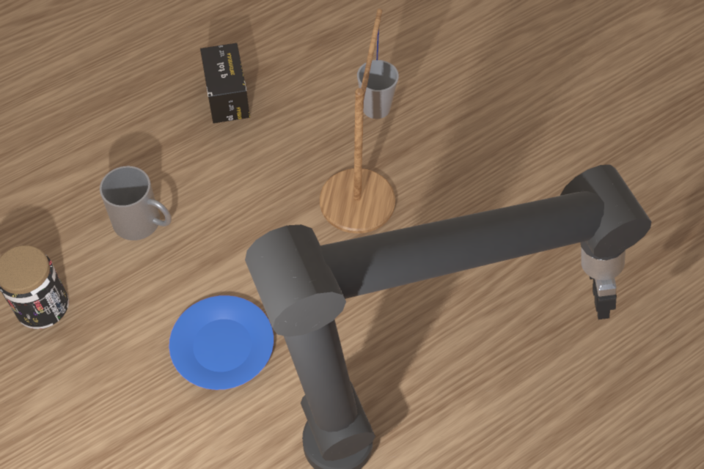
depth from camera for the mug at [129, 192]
1.72 m

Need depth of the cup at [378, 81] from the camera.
1.71 m

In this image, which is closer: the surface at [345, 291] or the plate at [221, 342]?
The surface at [345, 291]

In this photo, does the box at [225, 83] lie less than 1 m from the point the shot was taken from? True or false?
False

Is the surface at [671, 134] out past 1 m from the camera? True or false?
True

